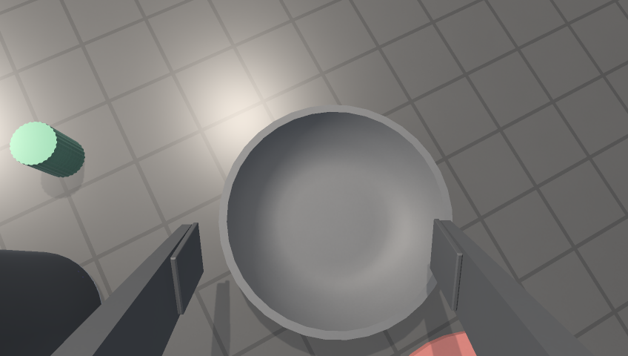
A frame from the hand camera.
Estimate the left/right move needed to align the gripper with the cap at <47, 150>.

100 mm to the left

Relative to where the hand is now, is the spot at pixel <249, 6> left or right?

Left

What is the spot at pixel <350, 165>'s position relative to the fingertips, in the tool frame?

15 mm to the right, 12 mm up, 50 mm forward

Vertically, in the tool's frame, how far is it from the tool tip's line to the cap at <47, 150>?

25 mm up

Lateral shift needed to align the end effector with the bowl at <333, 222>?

8 mm to the right

